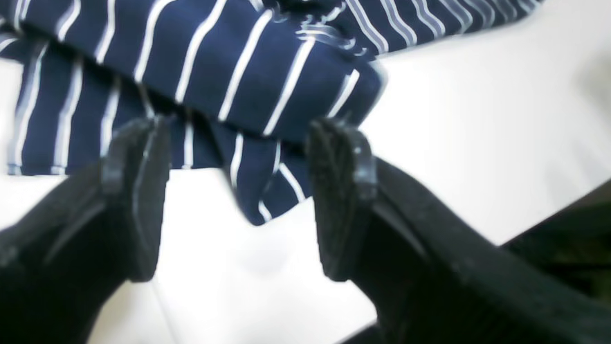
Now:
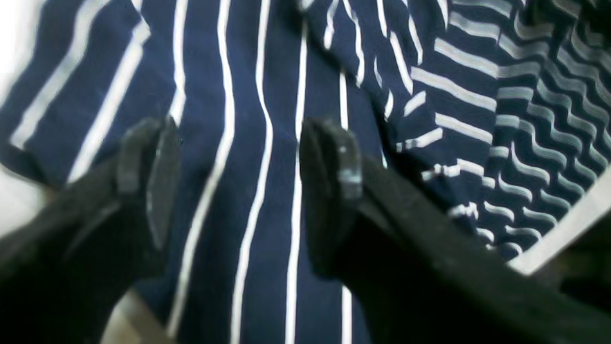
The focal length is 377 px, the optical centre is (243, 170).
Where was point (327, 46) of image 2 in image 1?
moved
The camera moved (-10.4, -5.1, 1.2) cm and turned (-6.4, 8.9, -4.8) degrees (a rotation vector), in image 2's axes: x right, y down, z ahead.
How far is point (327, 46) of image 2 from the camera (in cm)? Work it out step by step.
Match in image 1: it moved, so can't triangulate
Estimated depth ≈ 21.8 cm
